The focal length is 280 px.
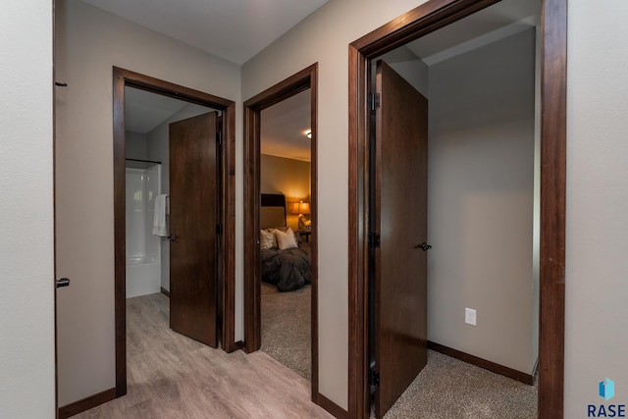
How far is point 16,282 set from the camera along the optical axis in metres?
0.72

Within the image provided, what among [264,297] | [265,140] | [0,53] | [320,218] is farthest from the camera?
[265,140]

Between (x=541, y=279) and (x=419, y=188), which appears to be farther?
(x=419, y=188)

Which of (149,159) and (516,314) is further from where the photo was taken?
(149,159)

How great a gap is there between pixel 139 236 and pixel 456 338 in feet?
15.1

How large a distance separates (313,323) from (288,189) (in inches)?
197

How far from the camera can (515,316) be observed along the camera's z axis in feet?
6.68

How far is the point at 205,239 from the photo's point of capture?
8.32 ft

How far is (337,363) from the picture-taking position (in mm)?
1651

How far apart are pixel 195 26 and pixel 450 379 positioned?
3074 millimetres

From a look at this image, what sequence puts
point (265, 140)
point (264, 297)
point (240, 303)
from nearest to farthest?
1. point (240, 303)
2. point (264, 297)
3. point (265, 140)

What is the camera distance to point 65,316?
5.38ft

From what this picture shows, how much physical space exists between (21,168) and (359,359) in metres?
1.62

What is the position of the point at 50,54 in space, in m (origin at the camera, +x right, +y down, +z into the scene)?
(-0.75, -0.44, 0.79)

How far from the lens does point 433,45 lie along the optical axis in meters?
2.14

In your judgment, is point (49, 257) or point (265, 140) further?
point (265, 140)

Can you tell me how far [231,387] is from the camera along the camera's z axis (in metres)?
1.92

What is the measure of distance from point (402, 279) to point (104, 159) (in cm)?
206

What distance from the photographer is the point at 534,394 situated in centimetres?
184

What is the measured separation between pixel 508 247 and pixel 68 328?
295 cm

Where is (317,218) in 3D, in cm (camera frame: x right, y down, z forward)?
(2, 6, 177)

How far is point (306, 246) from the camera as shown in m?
5.16

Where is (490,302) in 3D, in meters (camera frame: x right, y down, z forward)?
(1.37, 0.72, 2.16)
